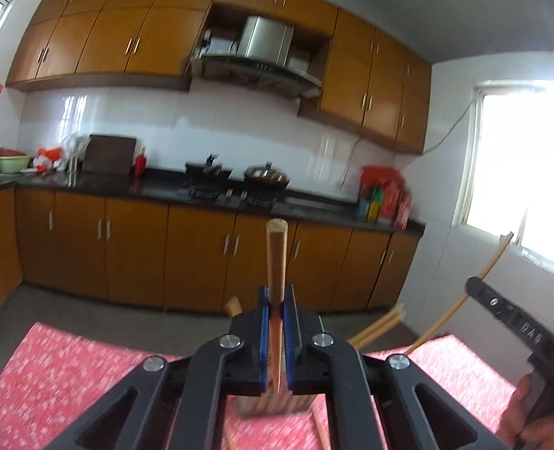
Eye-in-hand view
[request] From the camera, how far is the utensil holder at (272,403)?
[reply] 31.7 centimetres.
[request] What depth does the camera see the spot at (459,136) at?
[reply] 154.8 centimetres.
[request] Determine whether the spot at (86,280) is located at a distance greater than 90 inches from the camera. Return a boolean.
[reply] False
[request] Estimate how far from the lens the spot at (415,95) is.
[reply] 175.7 centimetres.
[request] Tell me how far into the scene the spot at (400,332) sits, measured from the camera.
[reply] 175.3 centimetres.
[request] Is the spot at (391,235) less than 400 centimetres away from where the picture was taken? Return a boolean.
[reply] True
